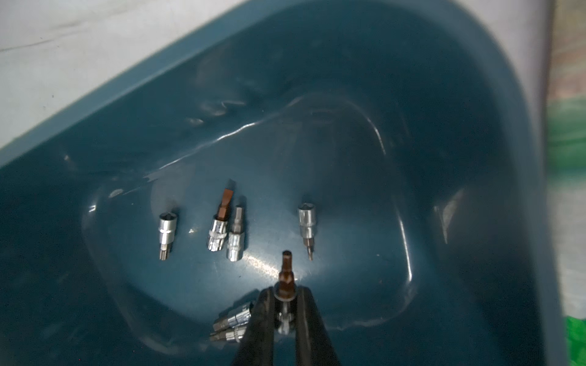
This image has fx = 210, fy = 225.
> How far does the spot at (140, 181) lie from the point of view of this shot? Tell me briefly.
The spot at (140, 181) sits about 143 millimetres away.
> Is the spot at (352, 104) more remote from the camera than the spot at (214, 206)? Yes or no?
No.
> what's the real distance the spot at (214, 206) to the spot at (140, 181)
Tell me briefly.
55 millimetres
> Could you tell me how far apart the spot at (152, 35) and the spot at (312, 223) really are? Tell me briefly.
That's roughly 146 millimetres.
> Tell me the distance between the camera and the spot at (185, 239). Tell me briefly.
147 millimetres from the camera.
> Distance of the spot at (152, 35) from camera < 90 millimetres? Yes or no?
No.
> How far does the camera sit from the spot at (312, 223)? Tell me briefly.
127 millimetres or so.
